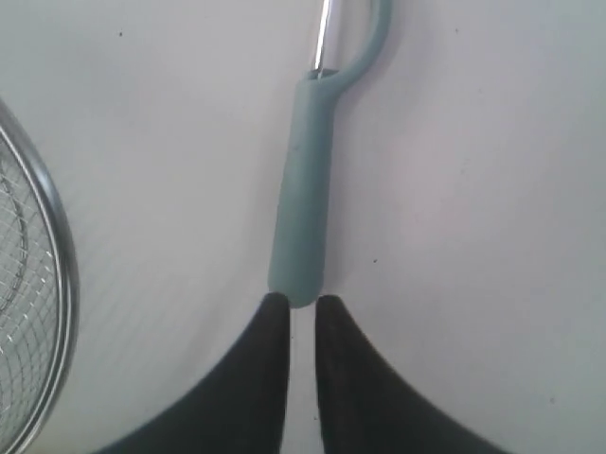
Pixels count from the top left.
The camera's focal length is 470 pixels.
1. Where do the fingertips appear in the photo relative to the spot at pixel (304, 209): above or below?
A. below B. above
A
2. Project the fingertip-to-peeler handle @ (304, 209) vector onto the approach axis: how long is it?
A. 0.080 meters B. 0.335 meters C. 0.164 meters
A
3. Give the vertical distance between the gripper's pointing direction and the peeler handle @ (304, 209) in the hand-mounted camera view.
up by 0.003 meters
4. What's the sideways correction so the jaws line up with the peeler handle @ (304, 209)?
right by 0.002 meters
